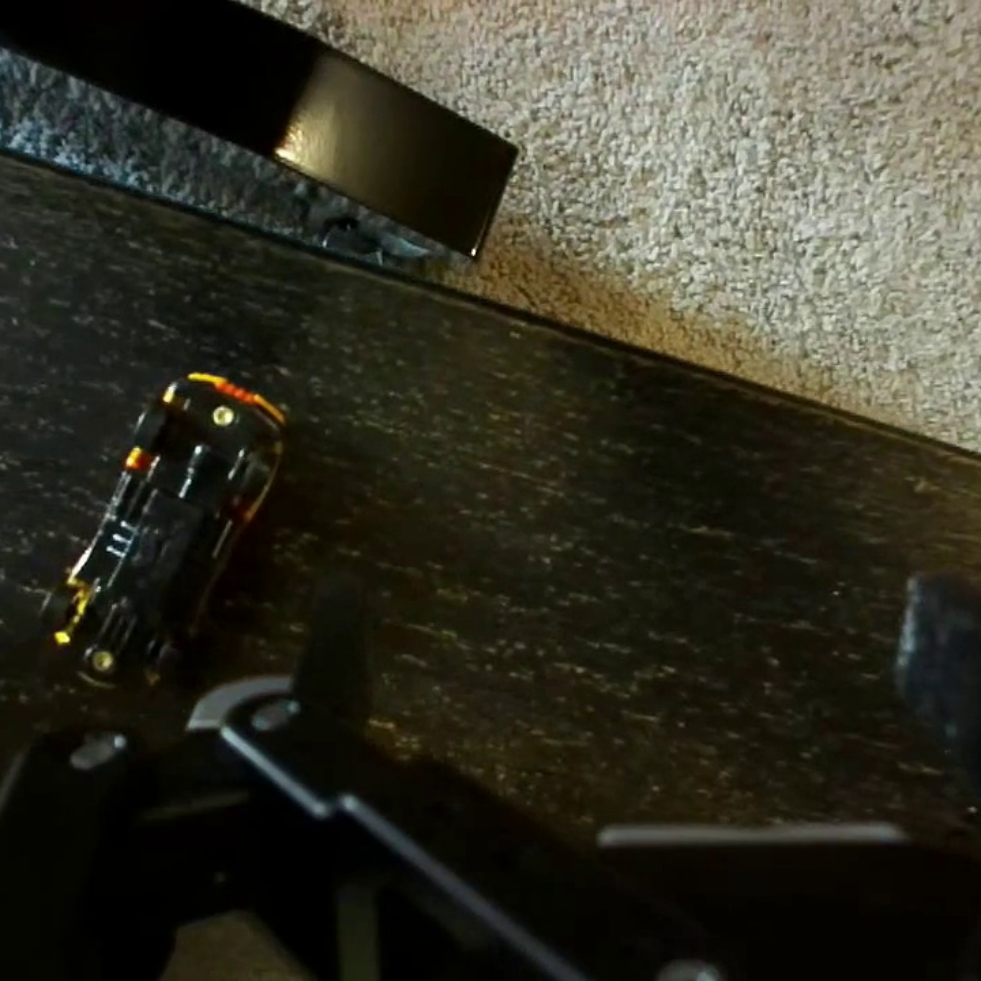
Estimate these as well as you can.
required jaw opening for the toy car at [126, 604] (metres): 0.03
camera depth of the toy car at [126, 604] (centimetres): 22
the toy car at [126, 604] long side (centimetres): 8
